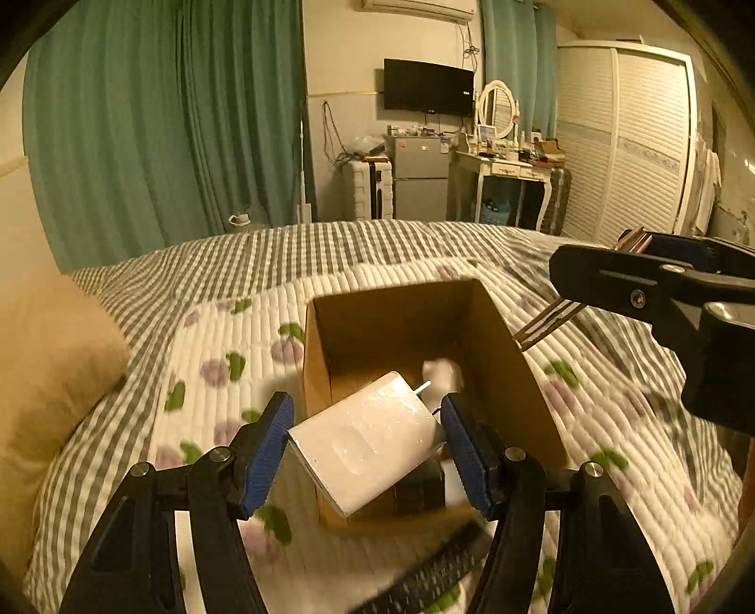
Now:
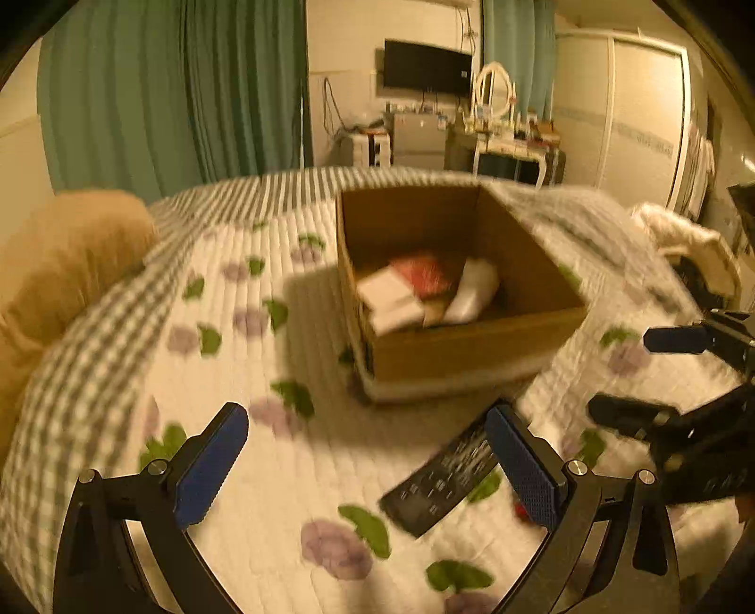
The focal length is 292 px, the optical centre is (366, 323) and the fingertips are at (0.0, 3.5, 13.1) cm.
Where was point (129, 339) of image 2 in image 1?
[119, 469]
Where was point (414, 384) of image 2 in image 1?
[379, 525]
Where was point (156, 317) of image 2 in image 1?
[141, 440]
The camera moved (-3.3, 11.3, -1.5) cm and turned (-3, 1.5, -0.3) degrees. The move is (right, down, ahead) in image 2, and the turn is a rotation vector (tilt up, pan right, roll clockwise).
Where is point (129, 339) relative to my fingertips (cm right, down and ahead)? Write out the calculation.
Same point in image 1: (119, 469)
Lens distortion: too large to triangulate
Estimated depth: about 18.9 cm
Right of the camera: about -20.4 cm
Down from the camera: about 1.4 cm
Offset = (right, down, depth) - fingertips = (-20.4, 1.4, 18.9) - (0.0, 3.5, 13.1) = (-20.4, -2.1, 5.8) cm
If I closed now, would that point be between the fingertips? no
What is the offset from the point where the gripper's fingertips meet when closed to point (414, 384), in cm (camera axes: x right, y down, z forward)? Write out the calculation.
Same point in image 1: (379, 525)
Lens distortion: too large to triangulate
Estimated depth: about 22.0 cm
Right of the camera: about 3.8 cm
Down from the camera: about 4.7 cm
Offset = (right, down, depth) - fingertips = (3.8, 4.7, 22.0) - (0.0, 3.5, 13.1) = (3.8, 1.2, 8.9) cm
If I closed now, would that point be between the fingertips? no
